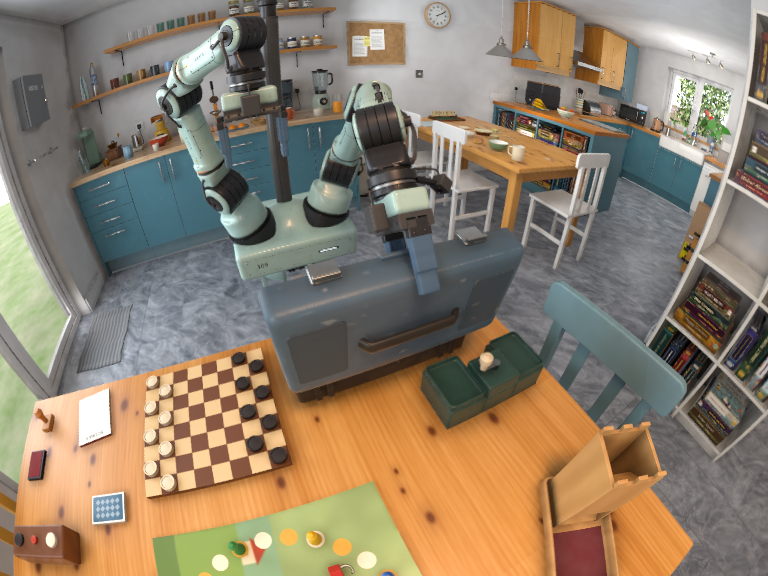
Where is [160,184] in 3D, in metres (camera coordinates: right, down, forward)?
(-1.717, -0.795, 2.148)

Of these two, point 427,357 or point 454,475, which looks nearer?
point 454,475

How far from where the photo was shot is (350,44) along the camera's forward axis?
259.6 cm

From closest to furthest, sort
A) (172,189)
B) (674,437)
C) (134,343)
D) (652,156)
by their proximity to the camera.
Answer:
(674,437) → (134,343) → (172,189) → (652,156)

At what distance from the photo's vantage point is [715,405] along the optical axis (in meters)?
1.01

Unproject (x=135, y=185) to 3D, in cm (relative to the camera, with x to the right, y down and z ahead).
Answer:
(-190.5, -78.6, 204.9)

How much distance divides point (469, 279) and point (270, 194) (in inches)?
98.32

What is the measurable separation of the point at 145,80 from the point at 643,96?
664.4 cm

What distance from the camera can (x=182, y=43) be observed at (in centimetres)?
199.0

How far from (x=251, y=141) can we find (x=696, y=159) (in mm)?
5361

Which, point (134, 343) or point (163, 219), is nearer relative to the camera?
point (134, 343)

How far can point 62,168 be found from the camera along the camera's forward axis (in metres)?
1.67

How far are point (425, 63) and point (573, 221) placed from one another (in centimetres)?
217.0

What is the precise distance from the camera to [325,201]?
3.236 feet

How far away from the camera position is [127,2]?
59.62 inches

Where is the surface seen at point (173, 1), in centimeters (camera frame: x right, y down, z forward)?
(-174.2, -237.1, 171.8)

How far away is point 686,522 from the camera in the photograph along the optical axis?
812mm

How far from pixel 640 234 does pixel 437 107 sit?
258.1 cm

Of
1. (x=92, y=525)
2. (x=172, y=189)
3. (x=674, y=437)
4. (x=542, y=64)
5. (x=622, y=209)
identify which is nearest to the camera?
(x=92, y=525)

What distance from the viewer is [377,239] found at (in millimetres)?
2642

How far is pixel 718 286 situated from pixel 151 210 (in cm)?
363.8

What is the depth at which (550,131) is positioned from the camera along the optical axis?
2.97 metres
